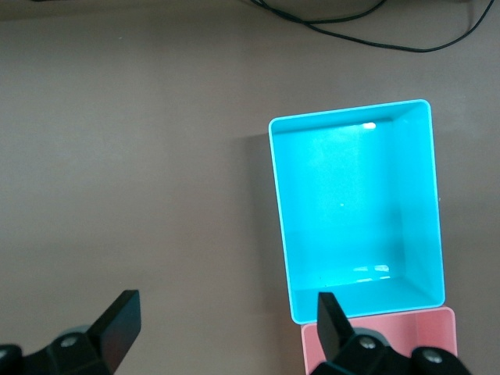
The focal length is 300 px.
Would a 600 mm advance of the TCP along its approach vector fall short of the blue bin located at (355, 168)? No
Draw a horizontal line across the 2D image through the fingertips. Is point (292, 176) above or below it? Above
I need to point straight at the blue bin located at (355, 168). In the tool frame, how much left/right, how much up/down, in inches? Right by 8.0 in; up by 2.0 in
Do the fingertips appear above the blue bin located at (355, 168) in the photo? No
